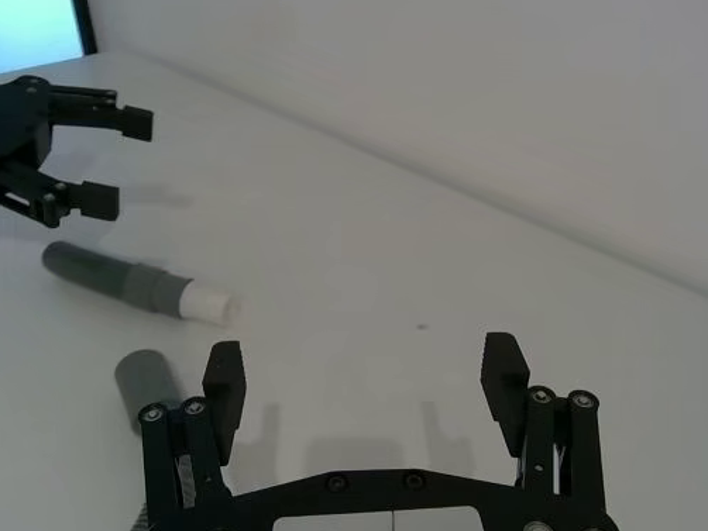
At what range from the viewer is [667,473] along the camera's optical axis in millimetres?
284

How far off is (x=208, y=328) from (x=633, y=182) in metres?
0.321

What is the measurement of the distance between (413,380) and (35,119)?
25.4 centimetres

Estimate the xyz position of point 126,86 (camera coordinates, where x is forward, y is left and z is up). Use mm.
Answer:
(601, 247, 194)

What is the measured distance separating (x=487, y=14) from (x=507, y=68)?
0.042m

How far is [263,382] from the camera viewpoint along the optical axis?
31.7cm

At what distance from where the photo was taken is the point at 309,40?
1.776 ft

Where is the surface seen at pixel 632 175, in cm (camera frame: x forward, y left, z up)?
(41.0, -20.4, 6.6)

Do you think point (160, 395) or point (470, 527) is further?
point (160, 395)

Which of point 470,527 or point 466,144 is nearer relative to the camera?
point 470,527

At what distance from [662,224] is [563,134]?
99mm

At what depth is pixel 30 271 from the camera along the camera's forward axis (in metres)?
0.378

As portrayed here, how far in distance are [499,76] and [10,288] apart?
388mm

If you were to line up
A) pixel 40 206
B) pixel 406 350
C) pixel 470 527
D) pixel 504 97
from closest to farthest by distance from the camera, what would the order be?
pixel 470 527 < pixel 40 206 < pixel 406 350 < pixel 504 97

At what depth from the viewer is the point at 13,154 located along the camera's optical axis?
0.913ft

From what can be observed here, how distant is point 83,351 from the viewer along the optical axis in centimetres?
32.7

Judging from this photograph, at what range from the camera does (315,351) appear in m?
0.337

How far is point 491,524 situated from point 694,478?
9.45 inches

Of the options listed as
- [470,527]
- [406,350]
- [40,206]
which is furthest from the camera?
[406,350]

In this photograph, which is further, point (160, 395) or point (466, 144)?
point (466, 144)

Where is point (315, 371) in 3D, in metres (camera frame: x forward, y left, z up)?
(0.326, 0.023, -0.063)

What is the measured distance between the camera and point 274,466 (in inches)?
10.95

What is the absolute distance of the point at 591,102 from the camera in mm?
406
